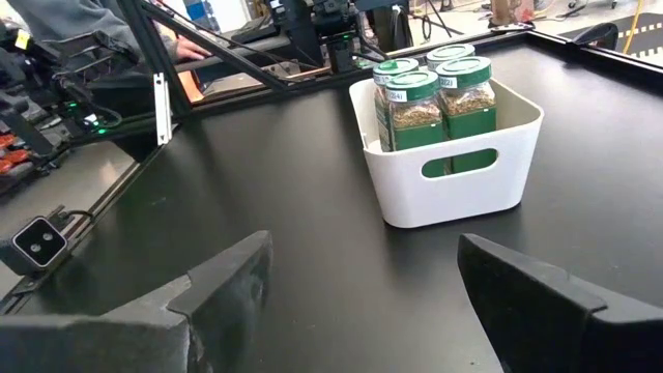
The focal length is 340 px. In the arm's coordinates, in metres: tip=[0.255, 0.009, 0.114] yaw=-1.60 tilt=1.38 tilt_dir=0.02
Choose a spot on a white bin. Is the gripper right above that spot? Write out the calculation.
White bin: pixel (422, 201)
Going straight down, the gripper lands: below the image
Gap right in the image ≈ 0.044 m
Gap up in the image ≈ 0.151 m
Image right, in the arm's axes = (cos(yaw), sin(yaw)) = (cos(-1.60), sin(-1.60)) = (-0.029, -1.000)
Image up, in the arm's axes = (-sin(yaw), cos(yaw)) = (1.000, -0.029)
Move = gap right * image right + gap up * image up = 0.044 * (-0.029, -1.000) + 0.151 * (1.000, -0.029) = (0.150, -0.048) m
New position = tip + move = (0.255, 0.009) + (0.150, -0.048) = (0.405, -0.039) m
Length of the move = sqrt(0.150^2 + (-0.048)^2) = 0.157 m
Lined up (within 0.02 m)? 0.157 >= 0.02, so no
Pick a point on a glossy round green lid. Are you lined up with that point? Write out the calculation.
Glossy round green lid: pixel (463, 73)
Going straight down, the gripper lands: below the image
Gap right in the image ≈ 0.093 m
Gap up in the image ≈ 0.198 m
Image right, in the arm's axes = (cos(yaw), sin(yaw)) = (cos(-1.60), sin(-1.60)) = (-0.029, -1.000)
Image up, in the arm's axes = (-sin(yaw), cos(yaw)) = (1.000, -0.029)
Move = gap right * image right + gap up * image up = 0.093 * (-0.029, -1.000) + 0.198 * (1.000, -0.029) = (0.195, -0.099) m
New position = tip + move = (0.255, 0.009) + (0.195, -0.099) = (0.450, -0.090) m
Length of the move = sqrt(0.195^2 + (-0.099)^2) = 0.219 m
Lined up (within 0.02 m)? 0.219 >= 0.02, so no
